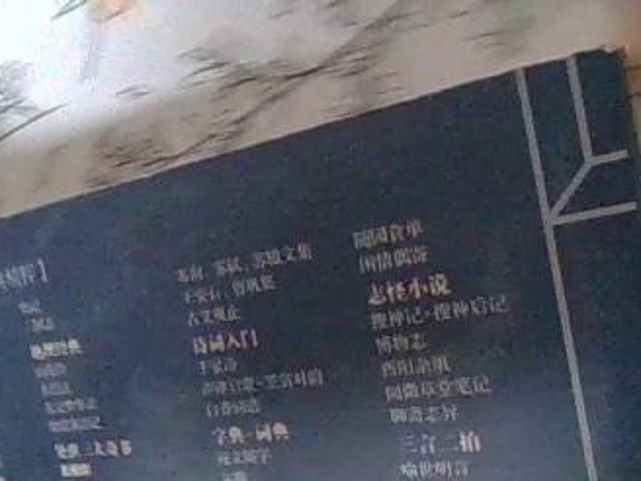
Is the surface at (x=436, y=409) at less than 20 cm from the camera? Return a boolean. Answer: true
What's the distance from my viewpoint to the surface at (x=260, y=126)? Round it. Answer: 12 cm
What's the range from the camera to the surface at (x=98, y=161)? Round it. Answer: 14 cm
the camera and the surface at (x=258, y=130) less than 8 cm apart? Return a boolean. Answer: false
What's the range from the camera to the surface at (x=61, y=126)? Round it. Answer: 14 cm
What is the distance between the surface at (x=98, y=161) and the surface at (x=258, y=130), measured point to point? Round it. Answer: 4 cm
